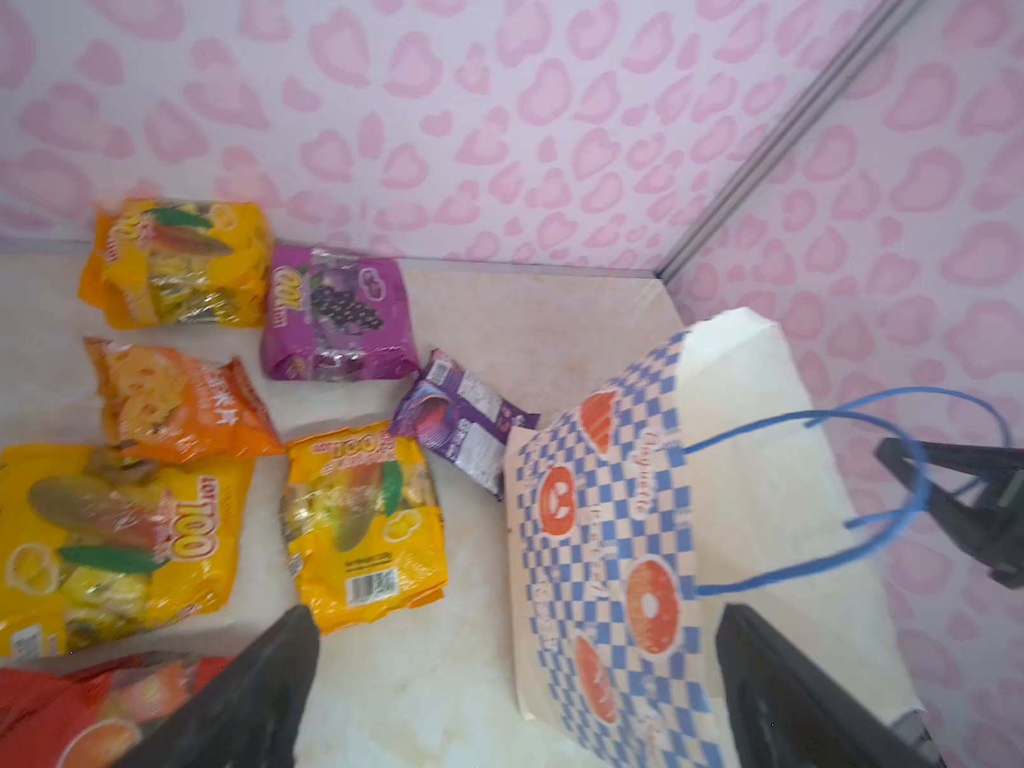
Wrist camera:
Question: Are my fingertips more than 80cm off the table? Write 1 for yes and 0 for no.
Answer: 0

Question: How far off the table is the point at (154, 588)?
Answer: Approximately 5.9cm

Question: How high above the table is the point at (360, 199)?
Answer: Approximately 7.4cm

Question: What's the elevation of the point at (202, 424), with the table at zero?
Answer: Approximately 7.4cm

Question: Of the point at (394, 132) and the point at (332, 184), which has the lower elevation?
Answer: The point at (332, 184)

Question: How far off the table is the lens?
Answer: Approximately 47.5cm

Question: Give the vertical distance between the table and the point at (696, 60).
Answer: Approximately 32.2cm

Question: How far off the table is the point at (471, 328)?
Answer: Approximately 0.0cm

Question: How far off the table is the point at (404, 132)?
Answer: Approximately 16.7cm

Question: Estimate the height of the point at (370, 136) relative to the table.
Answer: Approximately 15.5cm

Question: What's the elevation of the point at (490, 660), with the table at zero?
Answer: Approximately 0.0cm

